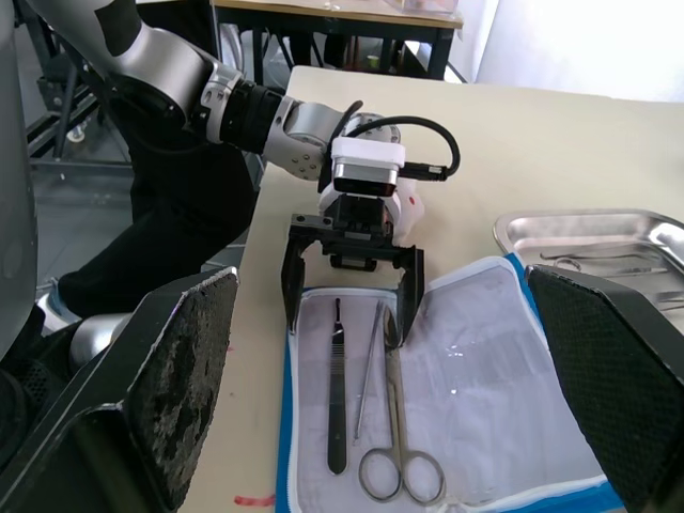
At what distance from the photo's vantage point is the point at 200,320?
7.8 cm

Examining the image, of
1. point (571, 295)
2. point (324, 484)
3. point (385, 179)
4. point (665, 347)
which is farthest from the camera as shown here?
point (385, 179)

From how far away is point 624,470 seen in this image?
6.7cm

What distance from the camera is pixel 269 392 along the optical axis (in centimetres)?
24.7

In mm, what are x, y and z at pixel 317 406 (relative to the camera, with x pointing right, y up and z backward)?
(-13, -89, -241)

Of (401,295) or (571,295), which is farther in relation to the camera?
(401,295)

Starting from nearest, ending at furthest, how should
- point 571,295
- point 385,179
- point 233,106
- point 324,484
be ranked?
point 571,295 < point 324,484 < point 385,179 < point 233,106

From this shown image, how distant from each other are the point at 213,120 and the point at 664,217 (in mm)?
427

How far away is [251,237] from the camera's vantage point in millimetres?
350

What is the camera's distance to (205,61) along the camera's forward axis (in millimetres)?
345

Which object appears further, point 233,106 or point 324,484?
point 233,106

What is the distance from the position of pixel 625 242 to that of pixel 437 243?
188mm

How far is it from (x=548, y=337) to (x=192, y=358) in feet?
0.247

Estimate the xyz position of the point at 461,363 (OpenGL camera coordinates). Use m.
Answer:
(0.077, -0.071, -0.266)

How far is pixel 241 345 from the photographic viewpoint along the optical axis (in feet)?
0.884

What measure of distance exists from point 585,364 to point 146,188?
0.976 meters

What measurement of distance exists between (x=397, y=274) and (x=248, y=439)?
0.542 ft

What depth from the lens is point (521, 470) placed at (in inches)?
8.51

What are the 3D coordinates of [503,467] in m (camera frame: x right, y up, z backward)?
(0.086, -0.114, -0.218)

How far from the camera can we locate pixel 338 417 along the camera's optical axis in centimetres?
23.4

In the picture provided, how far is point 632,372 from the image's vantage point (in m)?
0.065

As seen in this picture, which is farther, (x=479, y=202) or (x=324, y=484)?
(x=479, y=202)

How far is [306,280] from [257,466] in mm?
138
